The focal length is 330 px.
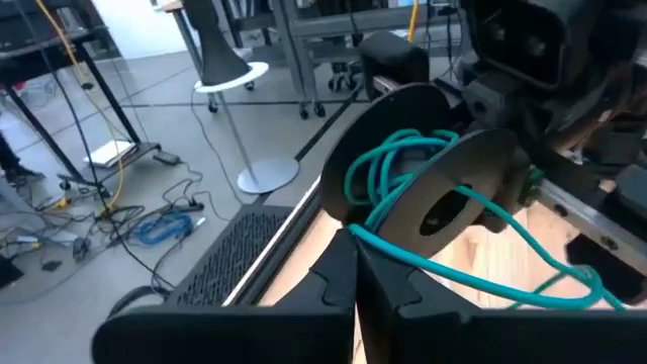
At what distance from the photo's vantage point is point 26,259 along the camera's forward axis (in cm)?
189.5

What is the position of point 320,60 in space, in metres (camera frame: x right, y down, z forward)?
(-0.038, -0.916, 2.391)

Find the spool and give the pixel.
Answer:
(445, 192)

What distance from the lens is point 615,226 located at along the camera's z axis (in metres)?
0.123

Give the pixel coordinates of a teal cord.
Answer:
(474, 281)

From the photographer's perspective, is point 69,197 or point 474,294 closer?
point 474,294

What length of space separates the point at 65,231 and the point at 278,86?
86.62 inches

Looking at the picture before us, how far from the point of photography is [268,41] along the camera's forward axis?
10.738 feet

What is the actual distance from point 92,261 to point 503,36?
7.057ft

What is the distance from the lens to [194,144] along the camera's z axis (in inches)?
106.33

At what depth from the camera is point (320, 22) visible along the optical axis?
2101 mm

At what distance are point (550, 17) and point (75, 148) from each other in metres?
3.275

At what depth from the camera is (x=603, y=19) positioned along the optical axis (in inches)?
4.50

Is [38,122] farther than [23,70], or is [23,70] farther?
[38,122]

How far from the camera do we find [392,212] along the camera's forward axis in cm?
10.5

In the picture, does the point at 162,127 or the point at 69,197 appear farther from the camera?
the point at 162,127

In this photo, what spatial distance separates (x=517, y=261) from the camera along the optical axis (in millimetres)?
351

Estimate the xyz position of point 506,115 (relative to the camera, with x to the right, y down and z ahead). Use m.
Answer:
(0.081, -0.031, 0.145)

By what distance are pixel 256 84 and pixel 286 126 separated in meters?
1.249
